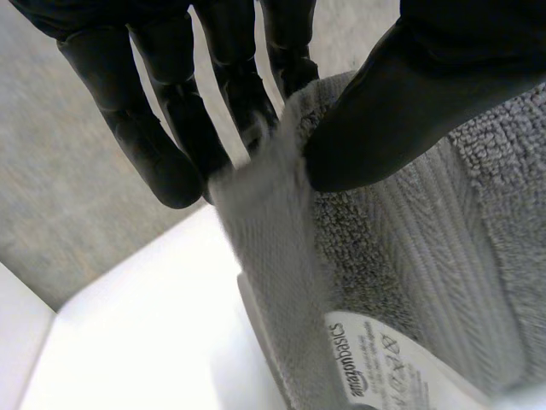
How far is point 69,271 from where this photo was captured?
24.28 inches

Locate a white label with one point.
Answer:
(400,367)

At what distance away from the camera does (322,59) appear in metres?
0.715

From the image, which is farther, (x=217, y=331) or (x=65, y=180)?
(x=65, y=180)

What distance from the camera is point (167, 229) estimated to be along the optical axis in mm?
666

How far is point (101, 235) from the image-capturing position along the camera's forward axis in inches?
24.55

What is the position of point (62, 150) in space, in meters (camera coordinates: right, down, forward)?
(-0.362, -0.098, 0.570)

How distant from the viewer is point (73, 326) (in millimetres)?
514

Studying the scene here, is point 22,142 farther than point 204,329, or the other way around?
point 22,142

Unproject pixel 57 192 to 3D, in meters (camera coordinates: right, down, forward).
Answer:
(-0.378, -0.027, 0.580)

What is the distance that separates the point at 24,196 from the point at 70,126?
0.142 metres

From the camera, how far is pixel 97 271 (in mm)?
634

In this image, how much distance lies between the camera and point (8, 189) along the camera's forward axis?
0.553m

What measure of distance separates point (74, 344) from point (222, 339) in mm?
273

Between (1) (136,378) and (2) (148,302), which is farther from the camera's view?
(2) (148,302)

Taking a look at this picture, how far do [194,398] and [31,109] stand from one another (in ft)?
1.728

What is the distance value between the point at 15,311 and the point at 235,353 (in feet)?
1.396

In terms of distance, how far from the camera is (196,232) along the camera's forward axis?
0.584 meters
